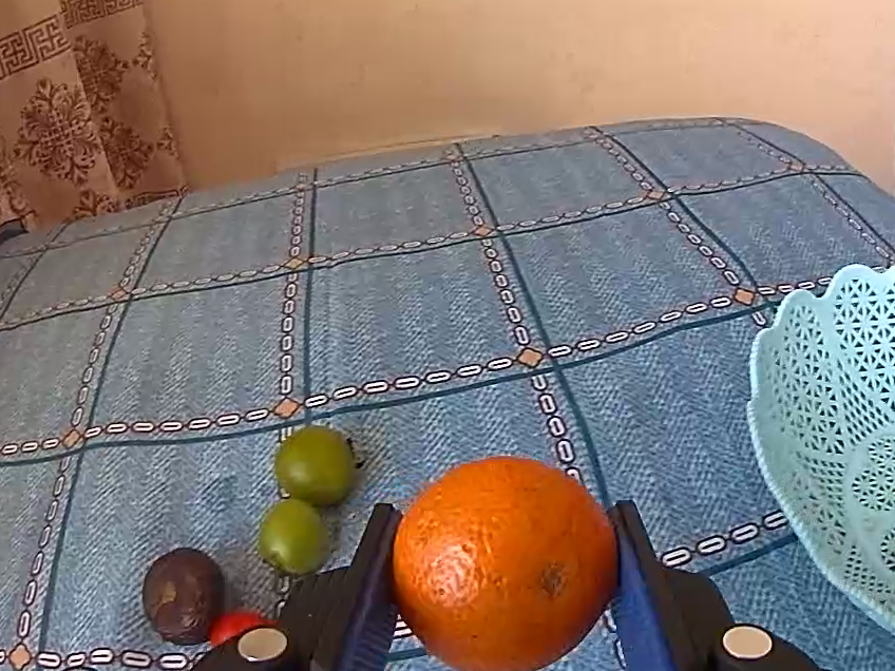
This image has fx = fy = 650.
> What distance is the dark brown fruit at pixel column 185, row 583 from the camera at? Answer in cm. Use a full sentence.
The dark brown fruit at pixel column 185, row 583 lies at roughly 21cm from the camera.
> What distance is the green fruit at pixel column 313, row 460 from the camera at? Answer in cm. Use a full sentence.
The green fruit at pixel column 313, row 460 lies at roughly 26cm from the camera.
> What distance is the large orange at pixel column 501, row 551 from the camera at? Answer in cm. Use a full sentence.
The large orange at pixel column 501, row 551 lies at roughly 9cm from the camera.
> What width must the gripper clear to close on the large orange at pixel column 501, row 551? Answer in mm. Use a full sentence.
In reality, the large orange at pixel column 501, row 551 is 36mm wide.
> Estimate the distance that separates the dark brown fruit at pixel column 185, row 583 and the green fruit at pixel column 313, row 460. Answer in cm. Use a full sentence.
The segment joining the dark brown fruit at pixel column 185, row 583 and the green fruit at pixel column 313, row 460 has a length of 8cm.
